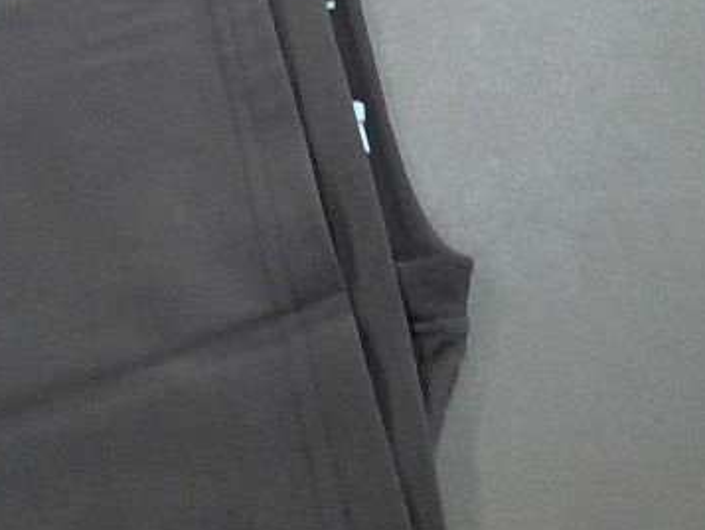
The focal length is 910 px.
Does the spot at (593,440) lie beyond 500 millimeters of the camera?
nope

Can you tell how far the spot at (107,311) is from the camera, in millimeters? A rough figure will do.
260 millimeters

How far away from the viewer does the spot at (243,188) sit, in millimeters? A rough figure will do.
278 millimeters

If you measured from the camera, would the spot at (332,521) or the spot at (536,82) be closer?
the spot at (332,521)

the depth at the spot at (587,165), in millimeters? A rough figure will do.
279 millimeters

